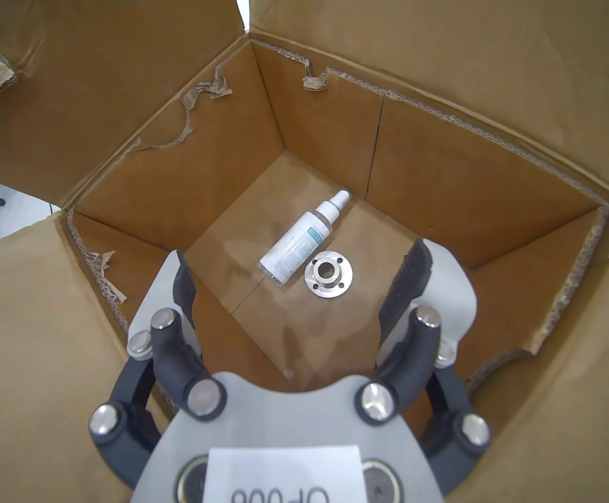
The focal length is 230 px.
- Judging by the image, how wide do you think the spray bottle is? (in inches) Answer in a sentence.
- It's about 1.5 inches across.
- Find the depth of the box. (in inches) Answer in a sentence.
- I'd estimate 5.5 inches.
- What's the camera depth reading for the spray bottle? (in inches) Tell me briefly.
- 10.2 inches from the camera.
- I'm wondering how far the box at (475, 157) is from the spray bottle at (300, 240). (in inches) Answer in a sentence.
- My estimate is 6.8 inches.
